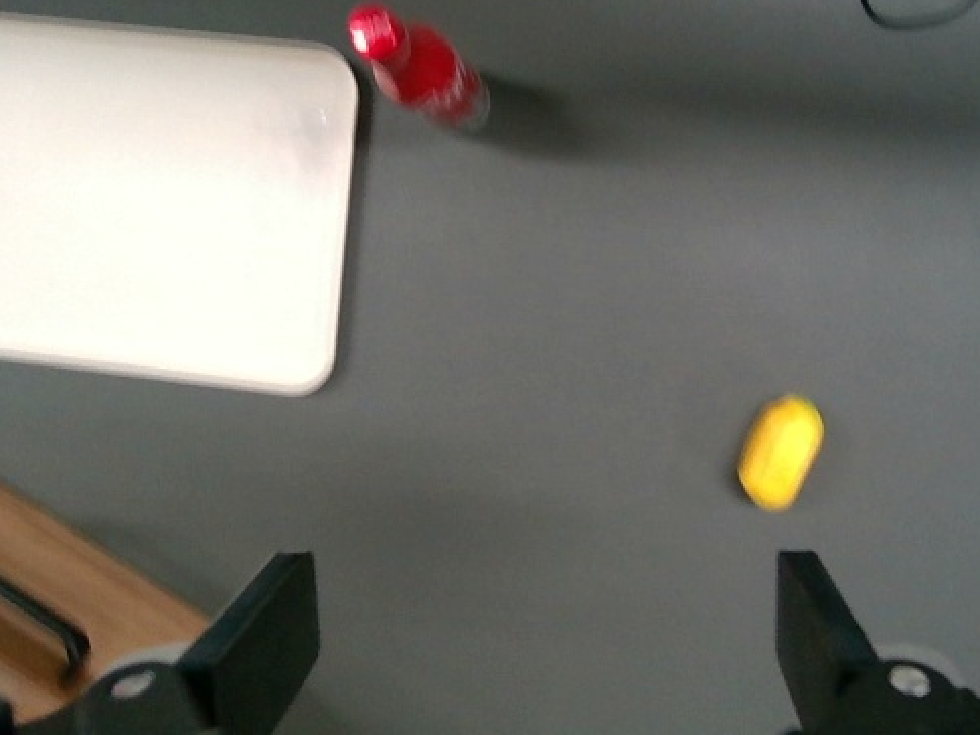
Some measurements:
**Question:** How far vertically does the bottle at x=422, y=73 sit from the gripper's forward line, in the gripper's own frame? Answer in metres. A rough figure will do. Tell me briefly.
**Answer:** Just 0.15 meters up.

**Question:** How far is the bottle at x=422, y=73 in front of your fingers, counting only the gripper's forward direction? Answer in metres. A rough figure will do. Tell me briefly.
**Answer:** Around 0.33 meters forward.

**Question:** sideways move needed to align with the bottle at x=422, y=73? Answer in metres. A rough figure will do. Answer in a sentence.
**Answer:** It's 0.09 meters to the left.

